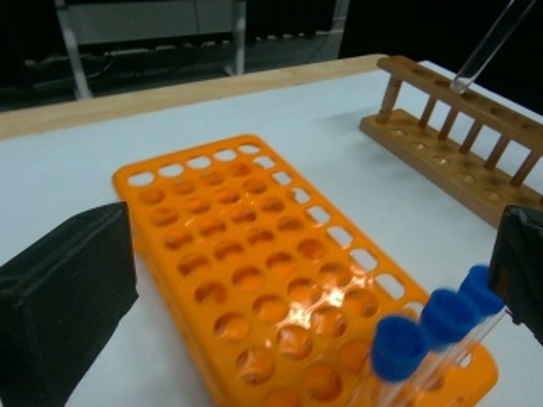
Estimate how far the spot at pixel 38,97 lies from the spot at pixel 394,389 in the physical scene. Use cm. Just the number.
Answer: 192.3
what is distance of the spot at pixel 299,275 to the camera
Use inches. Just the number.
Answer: 8.3
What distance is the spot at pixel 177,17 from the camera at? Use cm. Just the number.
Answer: 165.8
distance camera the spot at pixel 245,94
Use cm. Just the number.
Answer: 52.8
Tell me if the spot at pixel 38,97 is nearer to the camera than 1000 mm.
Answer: nope
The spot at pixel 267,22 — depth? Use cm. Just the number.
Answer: 236.4
